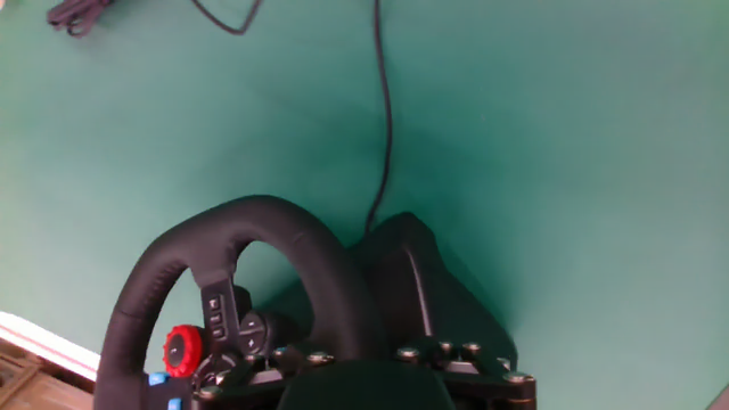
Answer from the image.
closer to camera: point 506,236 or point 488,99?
point 488,99
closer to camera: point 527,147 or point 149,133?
point 527,147
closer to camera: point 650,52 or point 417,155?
point 650,52
